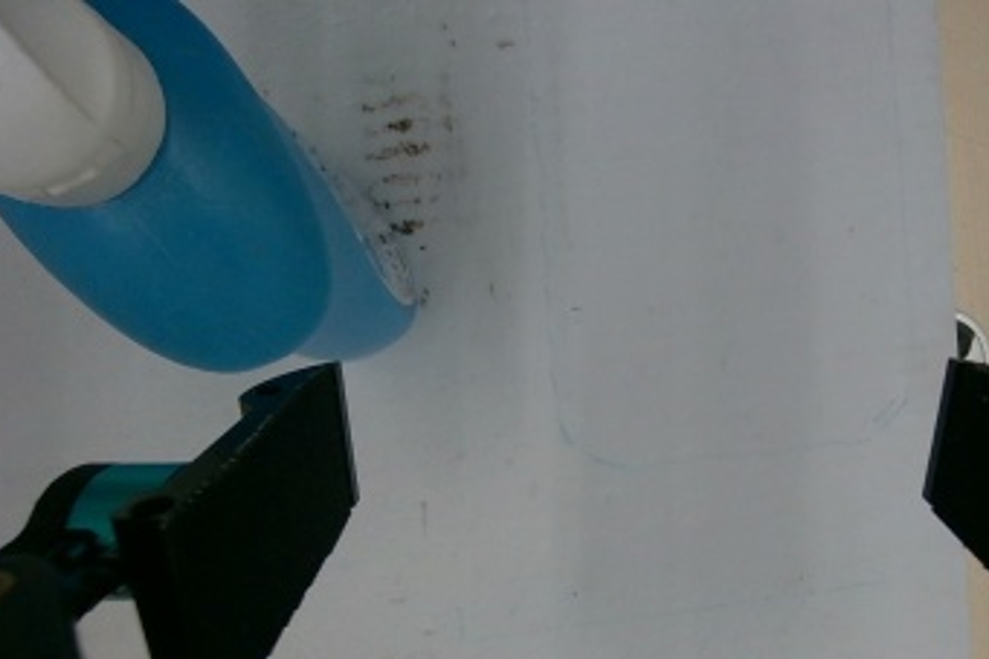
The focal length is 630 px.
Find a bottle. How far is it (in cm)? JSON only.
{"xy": [137, 164], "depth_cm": 10.5}
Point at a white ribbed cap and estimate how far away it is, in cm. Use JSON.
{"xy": [62, 108], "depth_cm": 9.1}
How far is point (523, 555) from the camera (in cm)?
29.1
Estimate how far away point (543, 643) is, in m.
0.29
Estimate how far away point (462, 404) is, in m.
0.29
